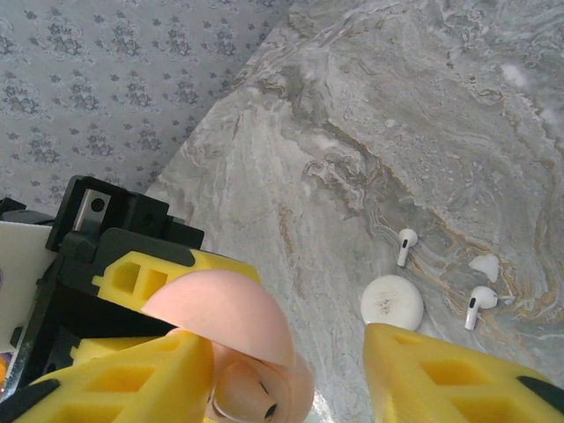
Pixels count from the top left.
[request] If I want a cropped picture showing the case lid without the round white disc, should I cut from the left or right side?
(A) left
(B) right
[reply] B
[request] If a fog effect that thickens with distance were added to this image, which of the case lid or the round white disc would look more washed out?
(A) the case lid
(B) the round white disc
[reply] B
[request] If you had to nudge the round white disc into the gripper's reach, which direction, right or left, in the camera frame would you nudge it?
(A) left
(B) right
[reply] A
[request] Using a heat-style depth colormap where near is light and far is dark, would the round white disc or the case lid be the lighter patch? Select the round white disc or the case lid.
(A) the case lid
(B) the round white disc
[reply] A
